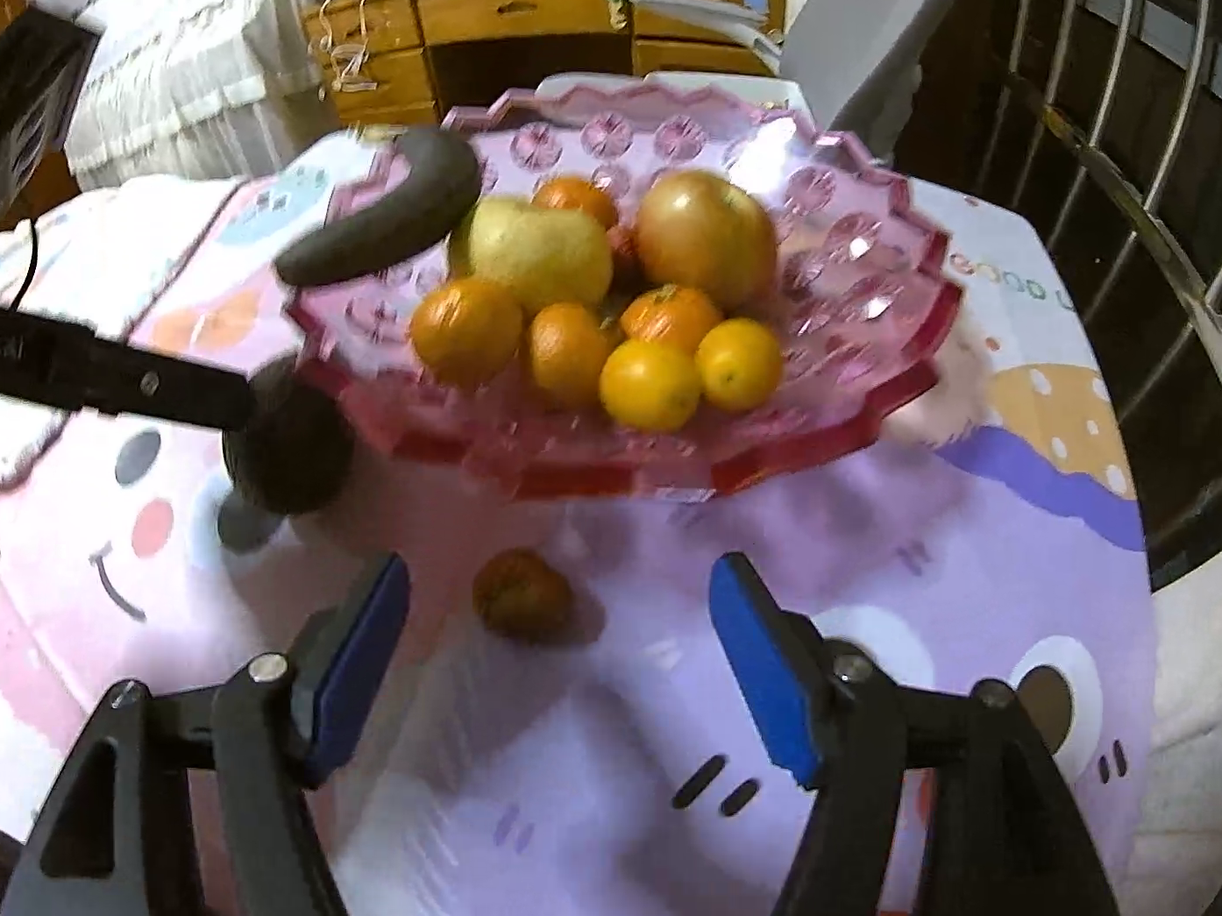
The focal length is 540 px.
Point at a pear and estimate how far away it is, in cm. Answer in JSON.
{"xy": [549, 256], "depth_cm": 19.7}
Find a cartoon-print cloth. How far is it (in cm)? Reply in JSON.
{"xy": [510, 774], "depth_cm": 14.4}
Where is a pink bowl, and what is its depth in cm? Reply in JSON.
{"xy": [861, 311], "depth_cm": 18.9}
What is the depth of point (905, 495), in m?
0.183
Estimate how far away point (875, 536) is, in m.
0.176
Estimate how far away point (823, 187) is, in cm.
23.1
